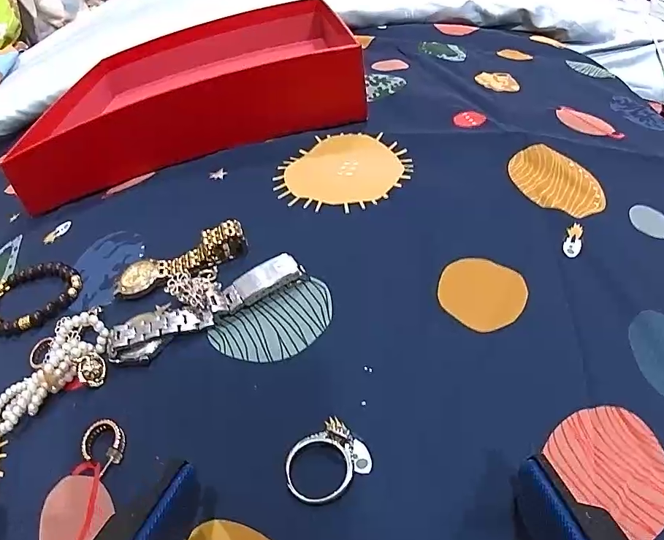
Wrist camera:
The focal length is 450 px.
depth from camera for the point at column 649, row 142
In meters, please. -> 0.236
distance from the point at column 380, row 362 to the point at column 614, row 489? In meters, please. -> 0.086
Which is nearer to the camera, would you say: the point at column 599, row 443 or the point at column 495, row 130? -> point at column 599, row 443
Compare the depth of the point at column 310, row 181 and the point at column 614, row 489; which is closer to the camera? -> point at column 614, row 489
